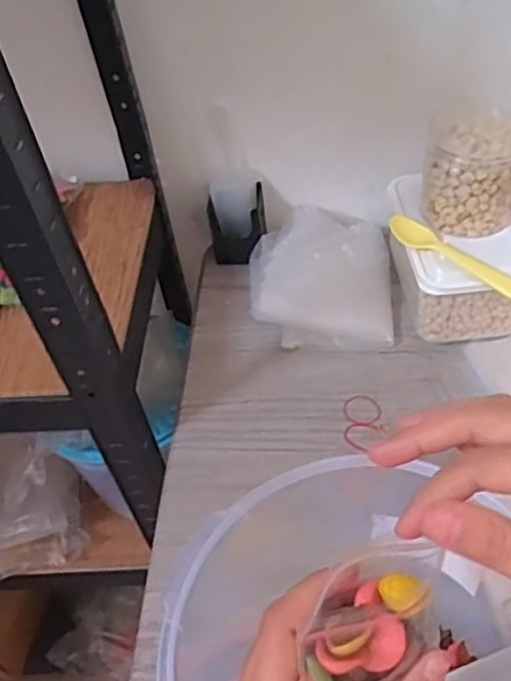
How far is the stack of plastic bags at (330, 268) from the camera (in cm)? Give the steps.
Endpoints: (250, 277), (390, 277)
Real size ~ 15.9 cm
Size in pixels = 390 - 250 = 140 px
Focal length ~ 660 px
Distance = focal length * real size / size in pixels = 660 * 15.9 / 140 = 75.0 cm
